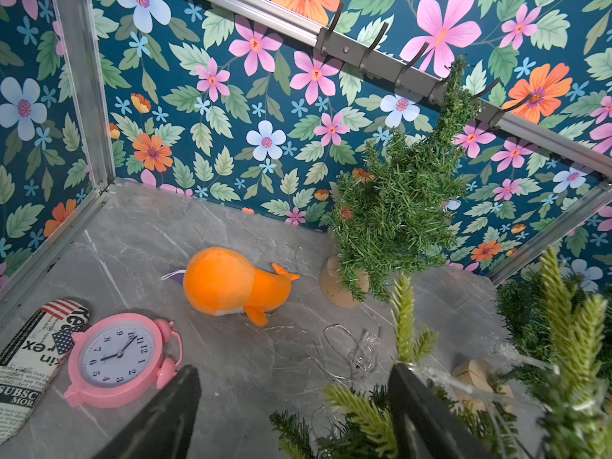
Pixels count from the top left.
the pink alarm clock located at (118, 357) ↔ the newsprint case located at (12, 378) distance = 10.1 centimetres
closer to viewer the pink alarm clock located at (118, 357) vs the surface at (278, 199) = the pink alarm clock located at (118, 357)
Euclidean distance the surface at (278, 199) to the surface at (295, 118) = 20.1 centimetres
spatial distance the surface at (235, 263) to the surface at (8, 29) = 43.5 centimetres
